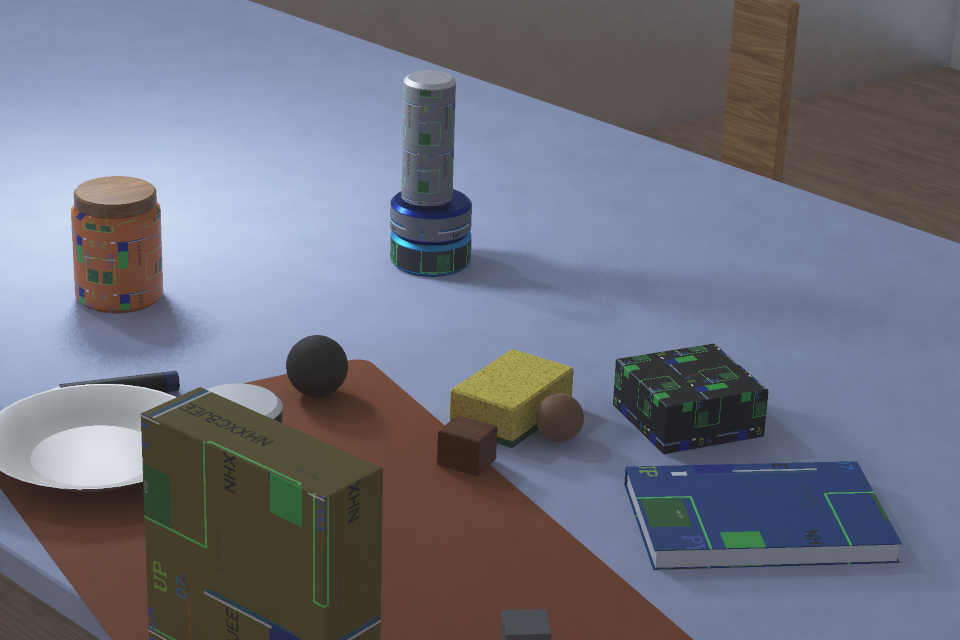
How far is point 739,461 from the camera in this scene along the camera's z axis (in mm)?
1891

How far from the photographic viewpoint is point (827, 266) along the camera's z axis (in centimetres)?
229.2

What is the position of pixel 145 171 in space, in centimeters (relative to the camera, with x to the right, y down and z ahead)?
(-38.5, -17.1, 247.8)

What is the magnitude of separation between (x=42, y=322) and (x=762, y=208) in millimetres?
829

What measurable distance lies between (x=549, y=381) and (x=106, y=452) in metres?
0.396

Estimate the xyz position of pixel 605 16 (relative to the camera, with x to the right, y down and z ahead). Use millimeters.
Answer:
(299, -722, 5124)

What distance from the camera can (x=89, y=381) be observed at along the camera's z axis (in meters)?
1.948

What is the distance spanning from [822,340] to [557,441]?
14.10 inches

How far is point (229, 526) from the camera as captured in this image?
148.3 cm

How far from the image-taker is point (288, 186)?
96.49 inches

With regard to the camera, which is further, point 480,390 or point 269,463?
point 480,390

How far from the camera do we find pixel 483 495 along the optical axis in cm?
182.0

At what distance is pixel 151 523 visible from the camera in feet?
5.056

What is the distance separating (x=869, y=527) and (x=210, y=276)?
78.1cm

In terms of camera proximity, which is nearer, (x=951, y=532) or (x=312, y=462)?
(x=312, y=462)

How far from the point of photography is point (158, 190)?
2426 mm

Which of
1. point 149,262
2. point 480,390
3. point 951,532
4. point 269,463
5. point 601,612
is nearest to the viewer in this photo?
point 269,463

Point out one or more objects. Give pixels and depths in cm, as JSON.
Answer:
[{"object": "book", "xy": [759, 515], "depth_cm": 176.9}]
